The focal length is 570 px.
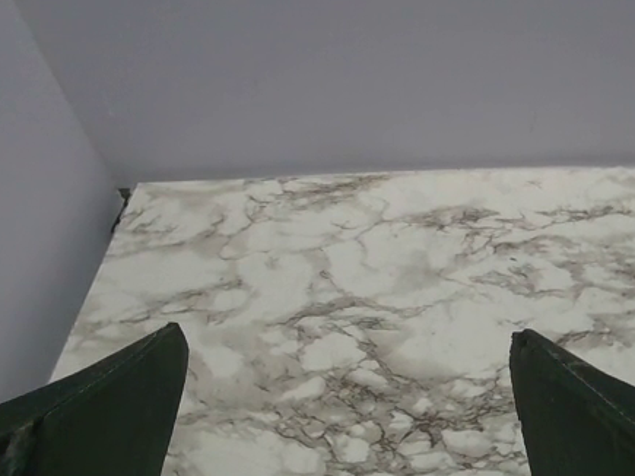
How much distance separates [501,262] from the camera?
570 millimetres

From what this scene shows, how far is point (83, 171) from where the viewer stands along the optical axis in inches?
27.53

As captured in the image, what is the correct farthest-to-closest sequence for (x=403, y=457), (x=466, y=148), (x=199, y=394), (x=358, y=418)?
(x=466, y=148)
(x=199, y=394)
(x=358, y=418)
(x=403, y=457)

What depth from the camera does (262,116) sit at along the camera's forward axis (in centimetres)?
66.7

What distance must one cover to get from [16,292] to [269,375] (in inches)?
10.25

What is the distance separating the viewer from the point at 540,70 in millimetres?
586

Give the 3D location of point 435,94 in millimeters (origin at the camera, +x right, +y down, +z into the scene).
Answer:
(129, -156, 621)

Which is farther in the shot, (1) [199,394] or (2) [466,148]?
(2) [466,148]

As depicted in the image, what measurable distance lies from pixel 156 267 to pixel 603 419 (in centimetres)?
58.9

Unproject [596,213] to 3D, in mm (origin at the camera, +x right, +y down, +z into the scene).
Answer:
(302, -27, 597)

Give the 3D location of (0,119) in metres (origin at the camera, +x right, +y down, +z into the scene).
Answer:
(-0.296, -0.111, 0.570)

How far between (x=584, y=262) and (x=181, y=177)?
1.604 feet

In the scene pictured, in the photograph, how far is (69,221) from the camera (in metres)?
0.662

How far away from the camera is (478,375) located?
48.5cm

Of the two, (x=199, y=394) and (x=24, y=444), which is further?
(x=199, y=394)

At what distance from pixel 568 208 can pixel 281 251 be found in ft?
1.047

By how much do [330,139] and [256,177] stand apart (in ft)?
0.364

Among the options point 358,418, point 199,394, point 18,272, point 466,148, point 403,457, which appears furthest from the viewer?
point 466,148

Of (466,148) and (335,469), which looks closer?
(335,469)

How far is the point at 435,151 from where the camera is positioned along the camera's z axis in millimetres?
673

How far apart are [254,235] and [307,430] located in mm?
245

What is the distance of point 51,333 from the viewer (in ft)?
2.013

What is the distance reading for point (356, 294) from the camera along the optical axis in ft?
1.865
